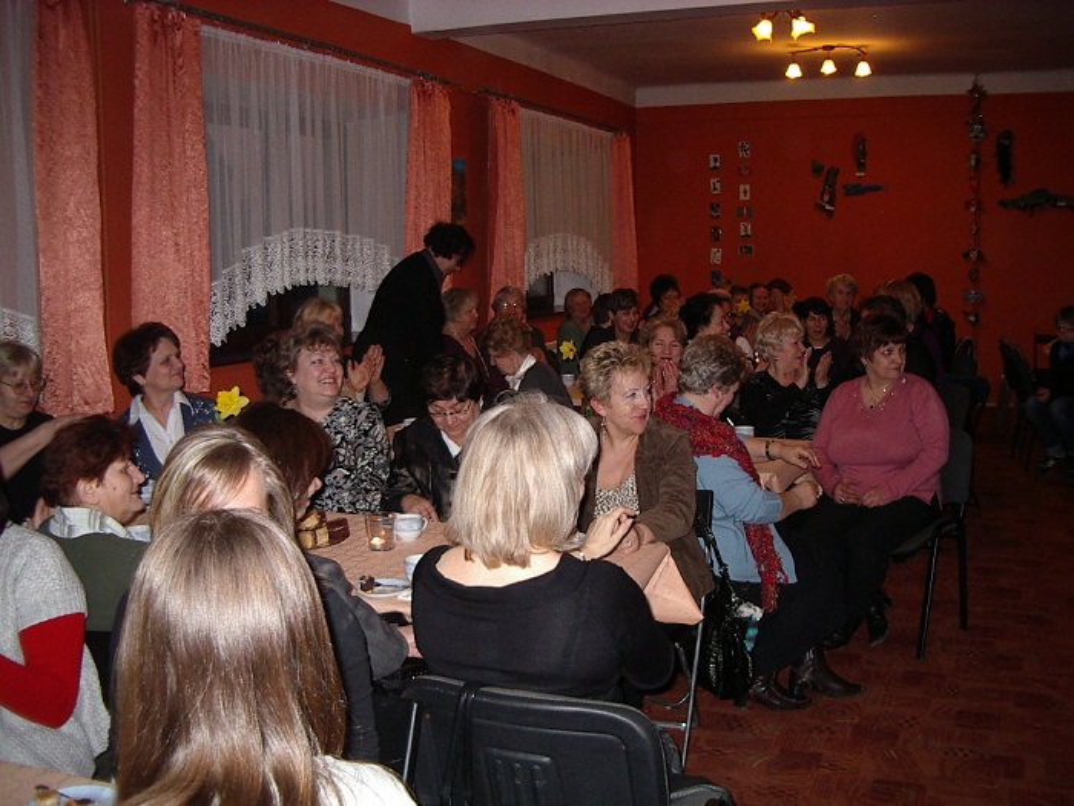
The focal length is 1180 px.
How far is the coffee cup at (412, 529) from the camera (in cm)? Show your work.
Endpoints: (393, 524), (427, 524)
True span ≈ 9.2 cm
Span in the image = 427 - 393 = 34 px
Depth = focal length × true span / span in the image = 1180 × 9.2 / 34 = 319.3 cm
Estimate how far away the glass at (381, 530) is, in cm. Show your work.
Endpoints: (379, 513), (379, 551)
True span ≈ 10.1 cm
Span in the image = 551 - 513 = 38 px
Depth = focal length × true span / span in the image = 1180 × 10.1 / 38 = 313.6 cm
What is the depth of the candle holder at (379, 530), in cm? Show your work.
Endpoints: (379, 513), (379, 551)
True span ≈ 10.1 cm
Span in the image = 551 - 513 = 38 px
Depth = focal length × true span / span in the image = 1180 × 10.1 / 38 = 313.6 cm
